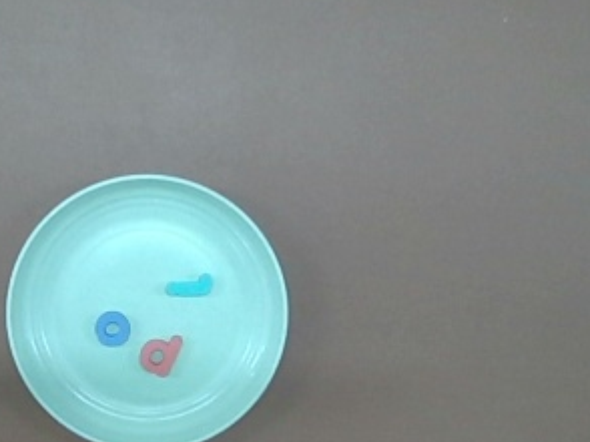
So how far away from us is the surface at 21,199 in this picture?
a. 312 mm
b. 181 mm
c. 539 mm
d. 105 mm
c.
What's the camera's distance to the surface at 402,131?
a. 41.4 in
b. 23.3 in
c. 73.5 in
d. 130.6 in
b.
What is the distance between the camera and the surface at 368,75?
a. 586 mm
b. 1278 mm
a.
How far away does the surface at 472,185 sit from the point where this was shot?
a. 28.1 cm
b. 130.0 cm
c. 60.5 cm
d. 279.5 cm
c.
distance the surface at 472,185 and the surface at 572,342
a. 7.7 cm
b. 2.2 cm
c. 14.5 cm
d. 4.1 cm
c.
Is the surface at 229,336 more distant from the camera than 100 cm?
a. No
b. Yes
a.
